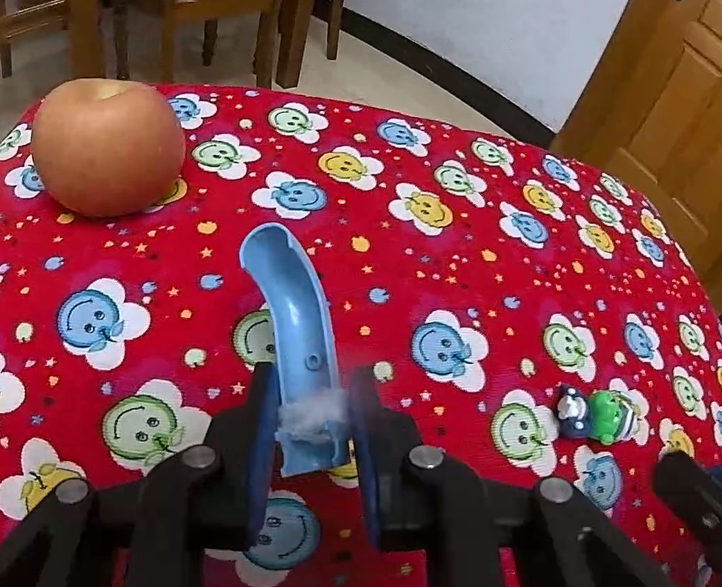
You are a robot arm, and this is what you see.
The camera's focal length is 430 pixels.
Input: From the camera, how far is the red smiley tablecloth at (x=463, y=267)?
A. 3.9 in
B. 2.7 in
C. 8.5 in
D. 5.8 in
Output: C.
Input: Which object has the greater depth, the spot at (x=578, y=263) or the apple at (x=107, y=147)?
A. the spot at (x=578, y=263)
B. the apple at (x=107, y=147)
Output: A.
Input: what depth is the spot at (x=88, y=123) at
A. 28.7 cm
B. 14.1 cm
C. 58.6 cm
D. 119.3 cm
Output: B.
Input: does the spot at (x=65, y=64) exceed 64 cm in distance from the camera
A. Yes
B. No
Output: A.
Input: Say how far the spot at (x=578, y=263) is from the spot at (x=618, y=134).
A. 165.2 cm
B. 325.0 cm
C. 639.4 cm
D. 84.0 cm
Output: A.
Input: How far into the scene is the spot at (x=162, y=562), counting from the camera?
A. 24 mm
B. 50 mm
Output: B.
